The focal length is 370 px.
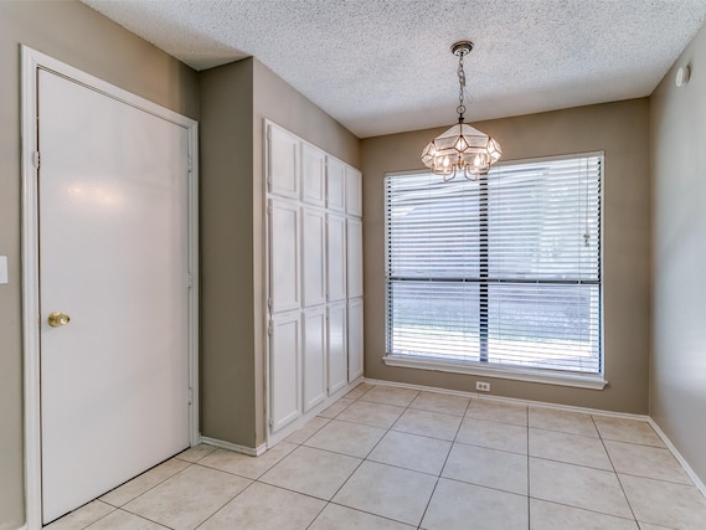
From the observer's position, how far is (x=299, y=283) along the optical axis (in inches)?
116

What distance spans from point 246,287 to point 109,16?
66.5 inches

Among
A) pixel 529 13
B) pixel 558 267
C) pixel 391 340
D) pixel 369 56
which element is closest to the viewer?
pixel 529 13

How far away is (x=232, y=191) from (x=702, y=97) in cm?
290

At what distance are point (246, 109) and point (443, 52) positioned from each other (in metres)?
1.34

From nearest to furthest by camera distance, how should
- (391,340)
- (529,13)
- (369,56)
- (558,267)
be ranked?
(529,13) → (369,56) → (558,267) → (391,340)

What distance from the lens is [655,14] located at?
2.00 m

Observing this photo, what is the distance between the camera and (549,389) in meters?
3.29

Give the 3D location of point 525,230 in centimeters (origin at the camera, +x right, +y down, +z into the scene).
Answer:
(156, -32, 336)

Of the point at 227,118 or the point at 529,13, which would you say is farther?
the point at 227,118

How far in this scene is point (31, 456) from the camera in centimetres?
175

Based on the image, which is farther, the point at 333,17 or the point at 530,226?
the point at 530,226

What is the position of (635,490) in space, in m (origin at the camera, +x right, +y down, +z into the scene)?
(1.59, 1.27, 2.07)

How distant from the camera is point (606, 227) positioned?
308 centimetres

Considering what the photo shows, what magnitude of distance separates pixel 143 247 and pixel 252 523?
1.65 metres

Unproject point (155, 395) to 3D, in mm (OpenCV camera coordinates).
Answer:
(-1248, 824, 2362)

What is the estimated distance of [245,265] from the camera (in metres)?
2.48

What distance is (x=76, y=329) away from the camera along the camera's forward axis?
1950 millimetres

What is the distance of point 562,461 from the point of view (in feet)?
7.86

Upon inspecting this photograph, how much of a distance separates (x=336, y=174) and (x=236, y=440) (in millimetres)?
2344

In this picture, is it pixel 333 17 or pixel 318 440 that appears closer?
pixel 333 17

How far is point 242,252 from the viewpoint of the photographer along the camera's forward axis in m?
2.49

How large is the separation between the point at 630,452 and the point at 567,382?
759 millimetres
